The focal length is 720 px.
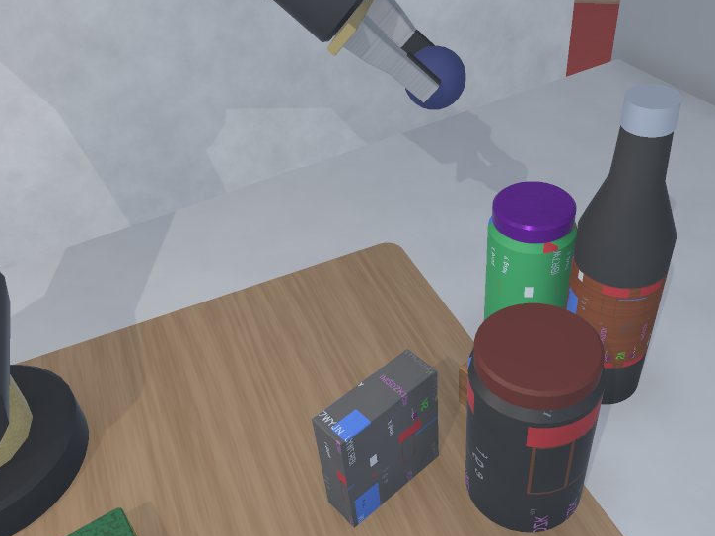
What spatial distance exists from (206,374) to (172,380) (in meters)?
0.028

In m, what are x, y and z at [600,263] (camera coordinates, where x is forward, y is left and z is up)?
(0.444, -0.151, 0.003)

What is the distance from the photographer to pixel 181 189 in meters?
0.881

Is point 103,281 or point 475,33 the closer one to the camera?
point 103,281

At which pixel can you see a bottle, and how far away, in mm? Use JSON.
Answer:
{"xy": [628, 239], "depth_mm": 428}

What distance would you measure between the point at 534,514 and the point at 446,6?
67.9 cm

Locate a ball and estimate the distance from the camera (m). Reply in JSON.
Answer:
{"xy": [447, 75], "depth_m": 0.443}

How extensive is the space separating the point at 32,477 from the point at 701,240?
58.0 centimetres

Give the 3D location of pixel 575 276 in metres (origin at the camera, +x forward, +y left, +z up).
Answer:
(0.473, -0.144, -0.006)

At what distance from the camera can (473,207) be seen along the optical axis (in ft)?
2.355

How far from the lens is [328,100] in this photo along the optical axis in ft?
2.976

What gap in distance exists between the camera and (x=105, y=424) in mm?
547

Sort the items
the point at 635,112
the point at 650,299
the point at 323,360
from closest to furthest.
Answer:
the point at 635,112
the point at 650,299
the point at 323,360

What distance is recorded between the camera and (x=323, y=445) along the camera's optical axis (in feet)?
1.403

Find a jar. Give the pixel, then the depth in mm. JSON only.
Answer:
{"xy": [530, 246], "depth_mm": 476}

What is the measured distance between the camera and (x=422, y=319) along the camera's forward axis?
23.75 inches

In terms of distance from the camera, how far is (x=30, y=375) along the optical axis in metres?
0.544

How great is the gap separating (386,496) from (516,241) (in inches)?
7.48

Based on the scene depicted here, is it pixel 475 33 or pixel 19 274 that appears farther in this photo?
pixel 475 33

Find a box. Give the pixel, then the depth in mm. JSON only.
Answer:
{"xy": [379, 435], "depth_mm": 430}

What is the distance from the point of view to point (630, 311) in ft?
1.509
